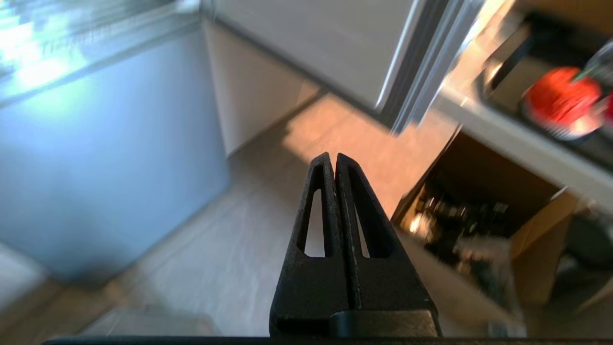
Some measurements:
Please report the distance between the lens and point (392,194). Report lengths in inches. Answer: About 53.3 in.
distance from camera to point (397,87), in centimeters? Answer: About 42.6 cm.
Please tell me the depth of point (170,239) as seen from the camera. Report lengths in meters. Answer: About 1.165 m.
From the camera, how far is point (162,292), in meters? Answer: About 1.069 m.
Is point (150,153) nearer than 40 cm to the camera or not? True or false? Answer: False.
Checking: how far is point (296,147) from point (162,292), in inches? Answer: About 31.3 in.
